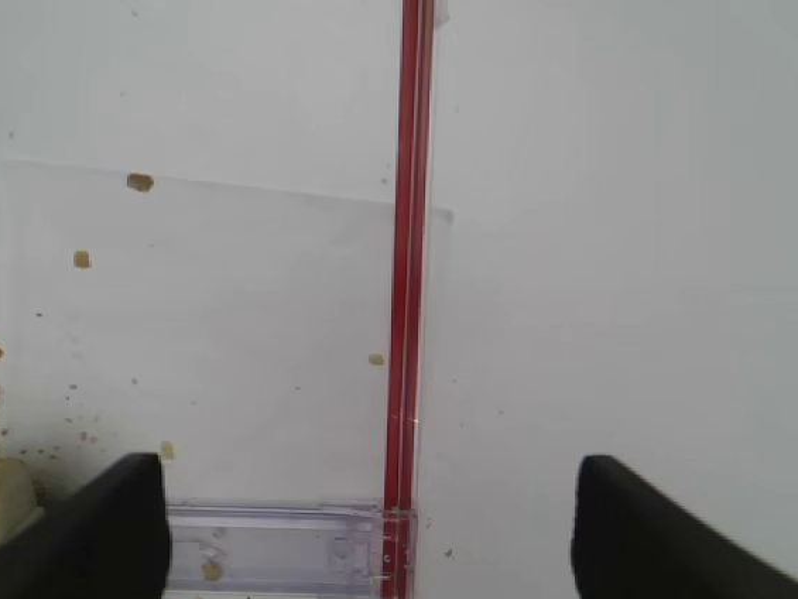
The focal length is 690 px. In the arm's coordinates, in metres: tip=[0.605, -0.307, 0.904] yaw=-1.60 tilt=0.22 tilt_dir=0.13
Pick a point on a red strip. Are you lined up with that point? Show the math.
Red strip: pixel (411, 78)
Going straight down, the gripper lands at: (382, 349)
Error right in the picture ≈ 0.009 m
Error up in the picture ≈ 0.095 m
Picture right, in the arm's axes = (cos(yaw), sin(yaw)) = (cos(-1.60), sin(-1.60)) = (-0.029, -1.000)
Picture up, in the arm's axes = (-sin(yaw), cos(yaw)) = (1.000, -0.029)
Move = error right × picture right + error up × picture up = 0.009 × (-0.029, -1.000) + 0.095 × (1.000, -0.029) = (0.095, -0.012) m
New position = tip + move = (0.605, -0.307) + (0.095, -0.012) = (0.700, -0.319) m
Length of the move = √(0.095² + (-0.012)²) = 0.096 m
Lined up (within 0.02 m)? 0.096 ≥ 0.02, so no
